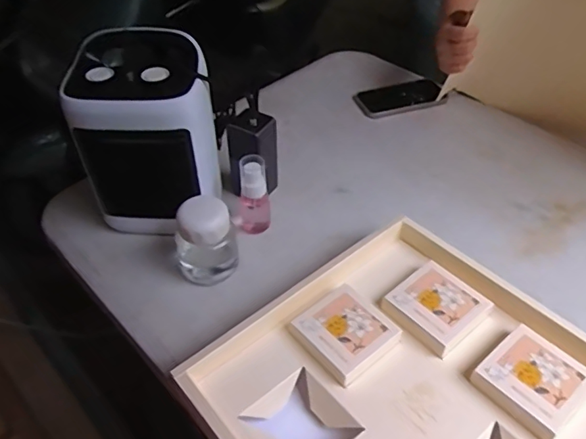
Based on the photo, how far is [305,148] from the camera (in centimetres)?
82.3

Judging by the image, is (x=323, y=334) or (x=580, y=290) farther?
(x=580, y=290)

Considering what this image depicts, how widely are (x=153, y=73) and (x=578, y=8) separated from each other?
0.755 meters

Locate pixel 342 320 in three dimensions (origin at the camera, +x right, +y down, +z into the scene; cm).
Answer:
(5.4, 10.9, 55.0)

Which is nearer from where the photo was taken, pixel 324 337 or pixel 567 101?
pixel 324 337

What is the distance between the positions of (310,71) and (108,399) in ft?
3.134

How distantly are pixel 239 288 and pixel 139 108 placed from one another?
0.853ft

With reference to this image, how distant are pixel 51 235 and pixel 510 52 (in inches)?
33.41

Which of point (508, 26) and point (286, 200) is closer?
point (286, 200)

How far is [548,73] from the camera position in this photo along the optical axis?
0.989 metres

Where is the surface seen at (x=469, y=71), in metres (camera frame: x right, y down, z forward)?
(0.329, -0.275, 0.957)

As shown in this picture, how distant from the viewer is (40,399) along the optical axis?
4.121 feet

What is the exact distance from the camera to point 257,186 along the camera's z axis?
26.15 inches

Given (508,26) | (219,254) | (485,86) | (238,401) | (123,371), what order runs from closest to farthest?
(238,401) → (219,254) → (508,26) → (485,86) → (123,371)

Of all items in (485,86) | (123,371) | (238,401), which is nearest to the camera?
(238,401)

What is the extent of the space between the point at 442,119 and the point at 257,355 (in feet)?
1.930

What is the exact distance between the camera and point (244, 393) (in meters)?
0.509

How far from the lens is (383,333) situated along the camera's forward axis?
533 mm

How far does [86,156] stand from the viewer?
63.1 centimetres

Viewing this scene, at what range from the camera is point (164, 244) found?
28.12 inches

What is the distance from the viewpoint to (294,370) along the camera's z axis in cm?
52.6

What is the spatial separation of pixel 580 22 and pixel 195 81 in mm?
728

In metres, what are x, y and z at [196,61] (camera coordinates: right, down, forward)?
(-0.112, -0.185, 0.588)
